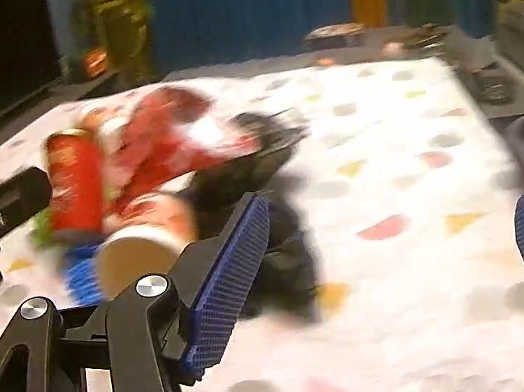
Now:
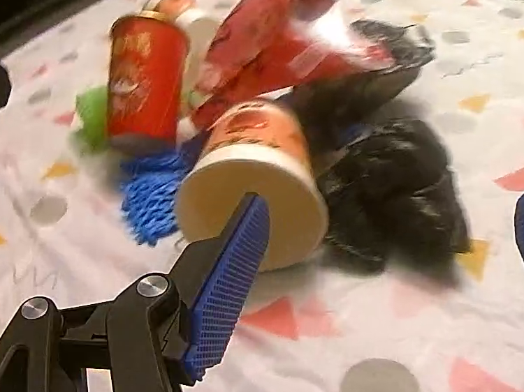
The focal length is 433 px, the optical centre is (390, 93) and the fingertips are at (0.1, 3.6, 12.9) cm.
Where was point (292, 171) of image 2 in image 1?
[170, 242]
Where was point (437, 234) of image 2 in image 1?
[284, 282]
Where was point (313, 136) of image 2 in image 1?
[203, 213]
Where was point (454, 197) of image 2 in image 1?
[305, 252]
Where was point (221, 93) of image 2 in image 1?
[126, 189]
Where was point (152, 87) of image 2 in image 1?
[80, 189]
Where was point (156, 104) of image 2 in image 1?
[84, 202]
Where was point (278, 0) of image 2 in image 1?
[159, 110]
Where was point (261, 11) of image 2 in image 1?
[149, 120]
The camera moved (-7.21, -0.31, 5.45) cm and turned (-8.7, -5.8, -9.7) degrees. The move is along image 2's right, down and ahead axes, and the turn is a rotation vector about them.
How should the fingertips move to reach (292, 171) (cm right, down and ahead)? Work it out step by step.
In image 1: (170, 242)
Lens distortion: too large to triangulate
Depth ≈ 18.3 cm
Right of the camera ≈ -4.3 cm
Down from the camera ≈ 3.4 cm
Offset = (right, down, depth) − fingertips = (-4.3, 3.4, 18.3) − (0.1, 3.6, 12.9) = (-4.4, -0.2, 5.4) cm
If I closed now, would that point be between the fingertips? no
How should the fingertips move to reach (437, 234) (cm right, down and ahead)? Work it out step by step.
In image 1: (284, 282)
Lens distortion: too large to triangulate
Depth ≈ 20.3 cm
Right of the camera ≈ 2.3 cm
Down from the camera ≈ 6.9 cm
Offset = (right, down, depth) − fingertips = (2.3, 6.9, 20.3) − (0.1, 3.6, 12.9) = (2.2, 3.3, 7.4) cm
If I closed now, would that point be between the fingertips? no
